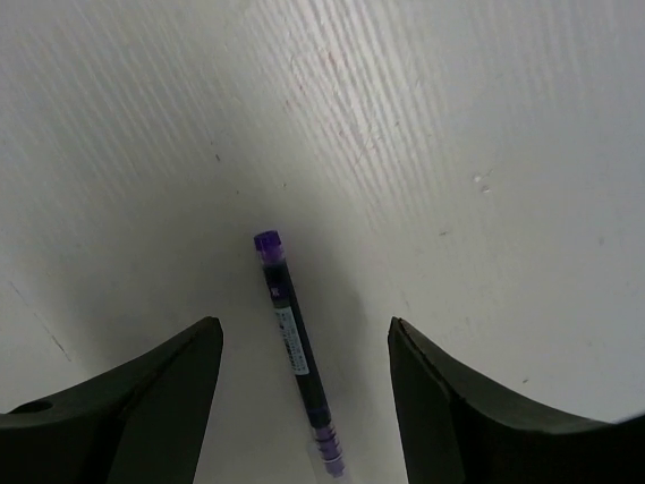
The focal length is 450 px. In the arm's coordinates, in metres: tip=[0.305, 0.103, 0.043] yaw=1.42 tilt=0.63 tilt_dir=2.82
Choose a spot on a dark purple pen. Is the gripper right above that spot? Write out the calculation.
Dark purple pen: at (269, 244)
Where the gripper would land: (299, 304)
Error right in the image ≈ -0.012 m
Error up in the image ≈ 0.025 m
Image right, in the arm's axes = (cos(yaw), sin(yaw)) = (cos(1.42), sin(1.42)) = (0.150, 0.989)
Image up, in the arm's axes = (-sin(yaw), cos(yaw)) = (-0.989, 0.150)
Move = error right × image right + error up × image up = -0.012 × (0.150, 0.989) + 0.025 × (-0.989, 0.150) = (-0.027, -0.008) m
Target = tip + move = (0.305, 0.103) + (-0.027, -0.008) = (0.278, 0.095) m
Length of the move = √((-0.027)² + (-0.008)²) = 0.028 m
Lined up (within 0.02 m)? 0.028 ≥ 0.02, so no
